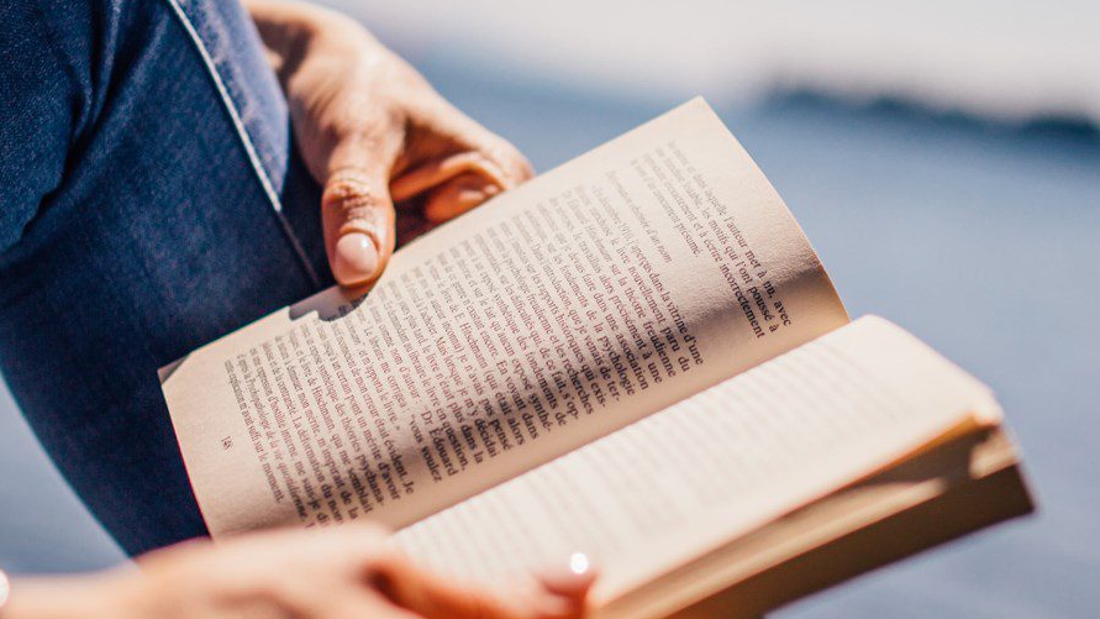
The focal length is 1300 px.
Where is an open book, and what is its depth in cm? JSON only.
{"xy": [605, 398], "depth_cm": 35.1}
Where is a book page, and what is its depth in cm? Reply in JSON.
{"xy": [505, 337], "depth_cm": 35.9}
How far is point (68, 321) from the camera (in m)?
0.406
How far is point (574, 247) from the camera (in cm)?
37.1
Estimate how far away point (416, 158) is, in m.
0.455
